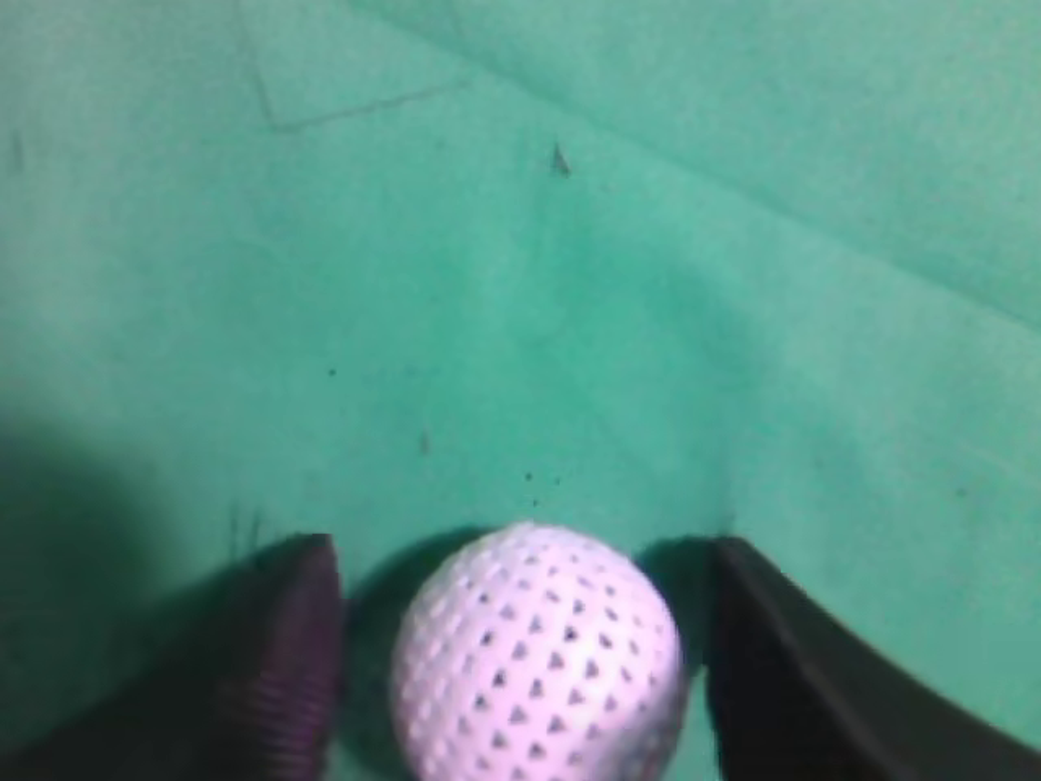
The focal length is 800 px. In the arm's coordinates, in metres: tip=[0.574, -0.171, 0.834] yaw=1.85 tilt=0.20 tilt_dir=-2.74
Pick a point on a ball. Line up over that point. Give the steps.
Ball: pixel (539, 661)
Spot straight below the gripper: (516, 528)
Error right in the image ≈ 0.002 m
Error up in the image ≈ -0.006 m
Image right, in the arm's axes = (cos(yaw), sin(yaw)) = (cos(1.85), sin(1.85)) = (-0.276, 0.961)
Image up, in the arm's axes = (-sin(yaw), cos(yaw)) = (-0.961, -0.276)
Move = error right × image right + error up × image up = 0.002 × (-0.276, 0.961) + (-0.006) × (-0.961, -0.276) = (0.005, 0.004) m
Target = tip + move = (0.574, -0.171) + (0.005, 0.004) = (0.579, -0.167) m
Distance to move = √(0.005² + 0.004²) = 0.006 m
Lined up to begin with (within 0.02 m)? 0.006 < 0.02, so yes
